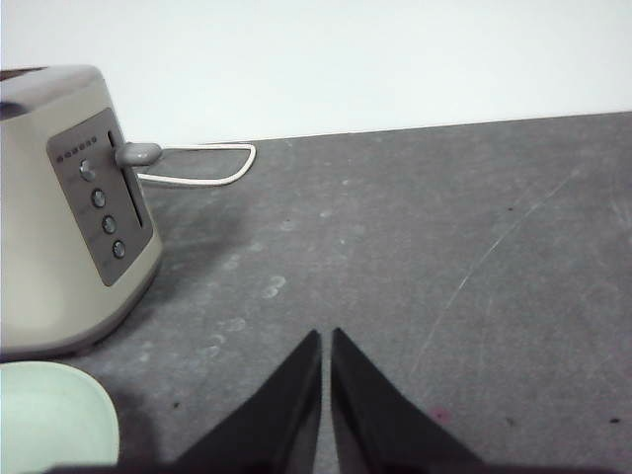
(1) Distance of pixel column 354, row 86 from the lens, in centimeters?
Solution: Maybe 68.3 cm.
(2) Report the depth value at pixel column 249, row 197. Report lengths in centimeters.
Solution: Roughly 54.9 cm from the viewpoint.
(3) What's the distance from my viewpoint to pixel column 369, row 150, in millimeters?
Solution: Its depth is about 648 mm.
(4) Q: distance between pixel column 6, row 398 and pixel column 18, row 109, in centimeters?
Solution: It comes to 18.2 cm.
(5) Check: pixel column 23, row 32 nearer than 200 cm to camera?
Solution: Yep
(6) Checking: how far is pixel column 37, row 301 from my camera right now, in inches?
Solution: Depth: 11.6 in.
